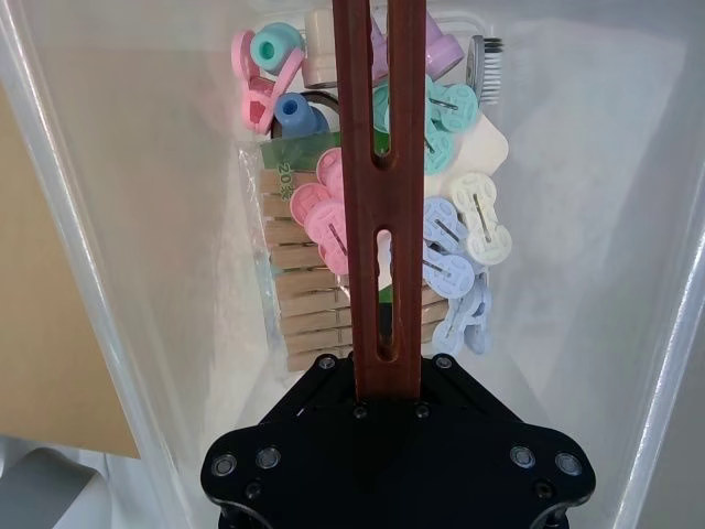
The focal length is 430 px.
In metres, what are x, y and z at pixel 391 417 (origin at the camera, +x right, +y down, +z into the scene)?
(0.012, 0.043, 0.122)

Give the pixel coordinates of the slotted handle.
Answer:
[380,165]

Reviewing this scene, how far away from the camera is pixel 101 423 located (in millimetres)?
458

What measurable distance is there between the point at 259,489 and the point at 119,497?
23.04 inches

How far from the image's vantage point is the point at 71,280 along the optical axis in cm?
40.3

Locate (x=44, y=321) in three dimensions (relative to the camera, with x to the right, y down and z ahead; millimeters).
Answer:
(-298, 55, 418)

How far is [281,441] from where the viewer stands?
4.51 inches

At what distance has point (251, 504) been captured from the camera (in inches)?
3.88

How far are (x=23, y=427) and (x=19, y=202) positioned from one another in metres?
0.251

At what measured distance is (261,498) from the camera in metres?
0.100

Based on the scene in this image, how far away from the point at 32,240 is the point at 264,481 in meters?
0.401

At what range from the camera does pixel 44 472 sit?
49.3cm

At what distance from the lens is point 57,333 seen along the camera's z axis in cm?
42.2

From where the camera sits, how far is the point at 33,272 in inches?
15.80
